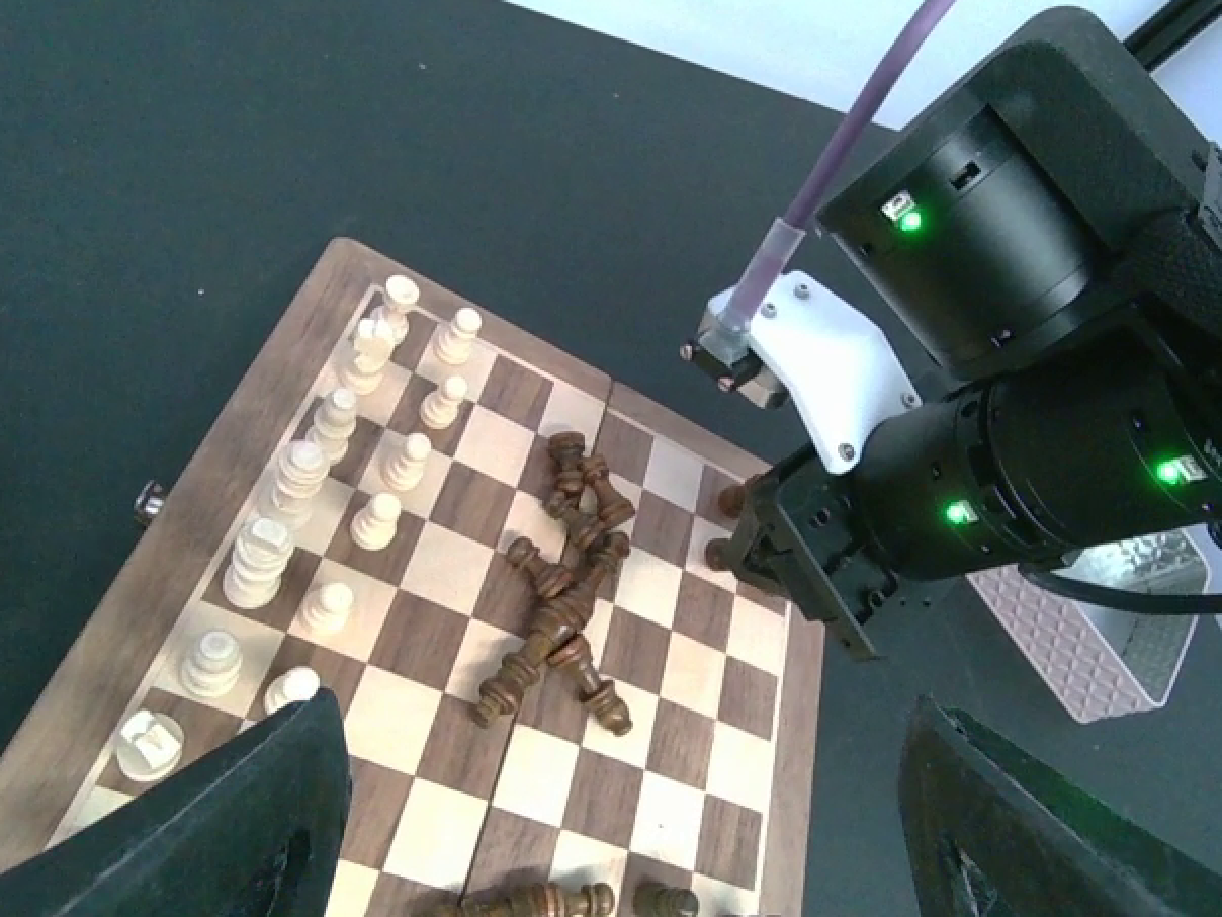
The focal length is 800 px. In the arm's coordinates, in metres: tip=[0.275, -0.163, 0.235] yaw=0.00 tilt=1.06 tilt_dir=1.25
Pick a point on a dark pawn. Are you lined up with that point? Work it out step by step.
Dark pawn: pixel (656, 903)
Going straight down, the gripper lands at: (301, 863)
Gap right in the image ≈ 0.119 m
Gap up in the image ≈ -0.010 m
Image right, in the arm's axes = (cos(yaw), sin(yaw)) = (cos(0.00), sin(0.00)) = (1.000, 0.000)
Image up, in the arm's axes = (-sin(yaw), cos(yaw)) = (0.000, 1.000)
Move = gap right × image right + gap up × image up = 0.119 × (1.000, 0.000) + (-0.010) × (0.000, 1.000) = (0.119, -0.010) m
New position = tip + move = (0.275, -0.163) + (0.119, -0.010) = (0.394, -0.173) m
Distance to move = √(0.119² + (-0.010)²) = 0.119 m
Lined up (within 0.02 m)? 0.119 ≥ 0.02, so no
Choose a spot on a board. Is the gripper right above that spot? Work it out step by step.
Board: pixel (692, 800)
Going straight down, the gripper lands at: (301, 863)
Gap right in the image ≈ 0.143 m
Gap up in the image ≈ 0.028 m
Image right, in the arm's axes = (cos(yaw), sin(yaw)) = (cos(0.00), sin(0.00)) = (1.000, 0.000)
Image up, in the arm's axes = (-sin(yaw), cos(yaw)) = (0.000, 1.000)
Move = gap right × image right + gap up × image up = 0.143 × (1.000, 0.000) + 0.028 × (0.000, 1.000) = (0.143, 0.028) m
New position = tip + move = (0.275, -0.163) + (0.143, 0.028) = (0.418, -0.135) m
Distance to move = √(0.143² + 0.028²) = 0.146 m
Lined up (within 0.02 m)? 0.146 ≥ 0.02, so no
